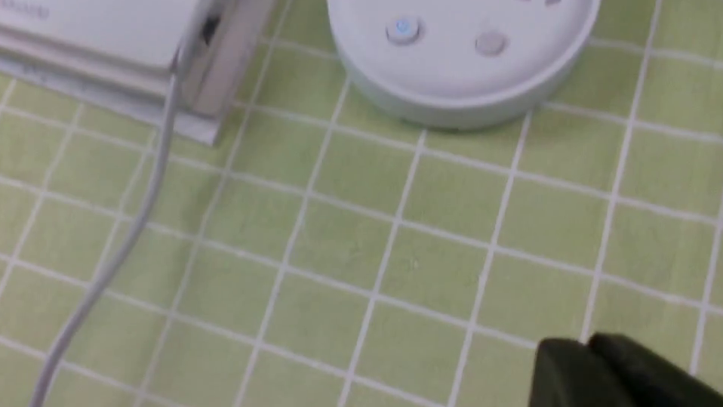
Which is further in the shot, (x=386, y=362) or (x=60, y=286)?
(x=60, y=286)

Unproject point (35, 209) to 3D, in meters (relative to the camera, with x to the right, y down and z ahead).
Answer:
(-0.177, 0.003, 0.366)

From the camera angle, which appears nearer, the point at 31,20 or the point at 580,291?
the point at 580,291

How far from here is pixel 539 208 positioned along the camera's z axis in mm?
339

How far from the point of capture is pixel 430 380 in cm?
31.8

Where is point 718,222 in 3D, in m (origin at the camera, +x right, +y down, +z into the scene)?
(0.166, 0.009, 0.327)

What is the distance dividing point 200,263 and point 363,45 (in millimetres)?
138

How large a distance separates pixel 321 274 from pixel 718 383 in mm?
183

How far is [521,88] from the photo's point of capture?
0.331 meters

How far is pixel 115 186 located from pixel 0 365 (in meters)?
0.107

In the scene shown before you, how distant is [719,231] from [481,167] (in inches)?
4.40

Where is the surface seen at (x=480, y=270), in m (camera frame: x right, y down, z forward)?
(0.057, 0.032, 0.332)

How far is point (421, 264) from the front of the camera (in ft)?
1.103

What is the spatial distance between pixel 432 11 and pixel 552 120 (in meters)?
0.082

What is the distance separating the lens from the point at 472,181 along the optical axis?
34.7 centimetres

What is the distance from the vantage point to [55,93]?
38.7 cm

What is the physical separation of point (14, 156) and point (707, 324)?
1.192 feet

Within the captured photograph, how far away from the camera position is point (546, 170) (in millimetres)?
344

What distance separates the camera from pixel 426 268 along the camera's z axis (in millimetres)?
335

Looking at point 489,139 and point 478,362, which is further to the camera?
point 489,139

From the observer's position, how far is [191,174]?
14.29 inches
